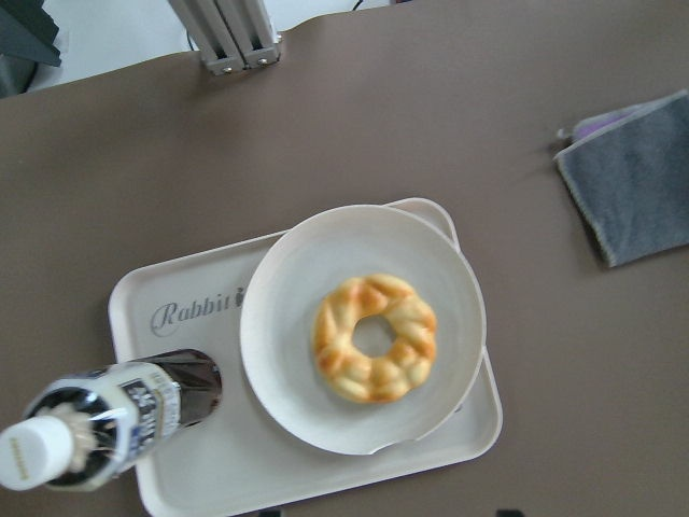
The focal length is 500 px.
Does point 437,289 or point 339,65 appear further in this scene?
point 339,65

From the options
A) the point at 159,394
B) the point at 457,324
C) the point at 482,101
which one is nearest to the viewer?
the point at 159,394

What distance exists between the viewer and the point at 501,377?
41.8 cm

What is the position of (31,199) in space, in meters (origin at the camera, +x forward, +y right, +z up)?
(0.461, -0.292, 0.053)

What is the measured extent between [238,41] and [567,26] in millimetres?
292

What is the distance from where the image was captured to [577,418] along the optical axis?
41.2cm

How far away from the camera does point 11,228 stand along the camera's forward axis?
0.46 meters

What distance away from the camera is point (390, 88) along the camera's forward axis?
451 millimetres

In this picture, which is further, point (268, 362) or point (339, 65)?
point (339, 65)

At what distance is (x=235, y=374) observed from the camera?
43.2cm

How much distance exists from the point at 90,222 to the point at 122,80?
0.14m

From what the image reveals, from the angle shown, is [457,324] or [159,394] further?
[457,324]

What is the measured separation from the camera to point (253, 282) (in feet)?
1.35

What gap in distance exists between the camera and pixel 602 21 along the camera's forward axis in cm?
44.5

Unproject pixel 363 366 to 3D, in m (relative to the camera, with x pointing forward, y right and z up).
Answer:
(0.397, 0.014, -0.088)

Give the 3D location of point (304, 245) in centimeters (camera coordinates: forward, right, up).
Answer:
(42.4, -3.6, 1.0)

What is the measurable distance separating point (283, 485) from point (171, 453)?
0.10m

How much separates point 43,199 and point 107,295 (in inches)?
4.34

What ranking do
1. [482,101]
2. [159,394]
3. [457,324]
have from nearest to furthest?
[159,394] < [457,324] < [482,101]

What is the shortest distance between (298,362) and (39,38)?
459 mm

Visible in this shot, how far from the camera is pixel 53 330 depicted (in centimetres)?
44.7

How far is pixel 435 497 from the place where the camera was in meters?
0.41

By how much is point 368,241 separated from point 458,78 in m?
0.17
